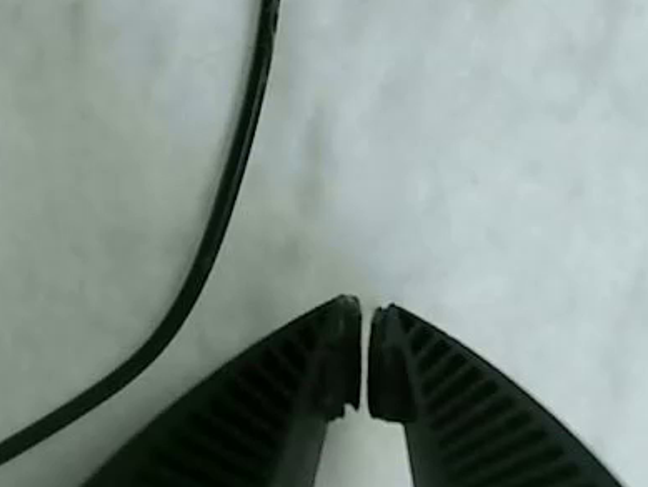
The surface at column 382, row 384 appears at a camera distance of 12.0 cm.
The surface at column 32, row 306 appears at a camera distance of 14.3 cm.
The surface at column 358, row 451 appears at a camera distance of 13.7 cm.
The surface at column 254, row 424 appears at a camera distance of 10.2 cm.
The surface at column 568, row 257 appears at a camera distance of 13.7 cm.
The surface at column 125, row 277 appears at a camera distance of 14.2 cm.
